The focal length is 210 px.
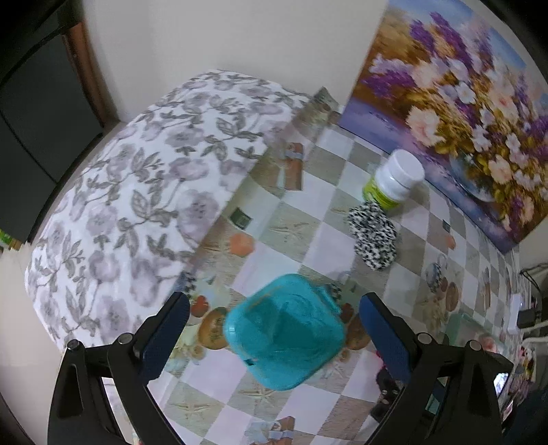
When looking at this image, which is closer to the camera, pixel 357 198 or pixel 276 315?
pixel 276 315

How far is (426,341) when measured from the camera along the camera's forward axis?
6.2cm

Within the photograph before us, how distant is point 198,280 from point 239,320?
100 mm

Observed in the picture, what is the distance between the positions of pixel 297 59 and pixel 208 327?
1.719 ft

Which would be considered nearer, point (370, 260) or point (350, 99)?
point (370, 260)

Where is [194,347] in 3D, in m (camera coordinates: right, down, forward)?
(-0.089, 0.128, 0.202)

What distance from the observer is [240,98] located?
0.368 metres

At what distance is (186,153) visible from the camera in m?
0.300

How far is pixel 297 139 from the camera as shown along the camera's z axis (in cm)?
32.0

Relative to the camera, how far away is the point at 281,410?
184mm

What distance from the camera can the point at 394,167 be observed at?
0.209 m

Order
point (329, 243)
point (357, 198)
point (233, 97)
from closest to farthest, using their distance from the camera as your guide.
point (329, 243), point (357, 198), point (233, 97)

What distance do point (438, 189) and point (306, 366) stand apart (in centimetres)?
43.0

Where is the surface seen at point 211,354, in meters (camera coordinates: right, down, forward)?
(-0.069, 0.135, 0.202)

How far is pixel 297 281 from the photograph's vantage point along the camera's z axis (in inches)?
6.32

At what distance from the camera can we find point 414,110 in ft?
0.855

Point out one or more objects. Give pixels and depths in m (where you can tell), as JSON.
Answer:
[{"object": "white-capped bottle", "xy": [393, 181], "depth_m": 0.221}, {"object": "grey floral cloth", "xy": [136, 191], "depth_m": 0.267}, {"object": "flower painting", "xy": [451, 102]}, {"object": "lidded box", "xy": [284, 330], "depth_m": 0.142}, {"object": "black-and-white spotted scrunchie", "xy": [373, 236], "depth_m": 0.245}]

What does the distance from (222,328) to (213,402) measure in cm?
9.7
